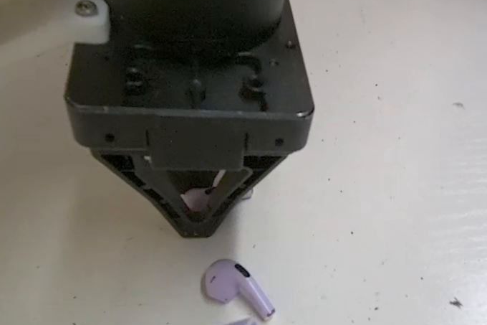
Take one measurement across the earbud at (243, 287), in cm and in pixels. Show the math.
True size ≈ 2.9 cm
Edges: (205, 272), (268, 297)
Size in the image = √((268 - 205)² + (297 - 272)²) = 68 px
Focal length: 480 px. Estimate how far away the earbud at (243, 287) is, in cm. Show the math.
Depth = focal length · true size / size in the image = 480 · 2.9 / 68 = 20.5 cm
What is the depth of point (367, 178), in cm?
23.9
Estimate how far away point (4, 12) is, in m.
0.139
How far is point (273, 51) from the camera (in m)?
0.145
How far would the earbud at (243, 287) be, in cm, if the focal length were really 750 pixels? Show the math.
Depth = focal length · true size / size in the image = 750 · 2.9 / 68 = 32.0 cm
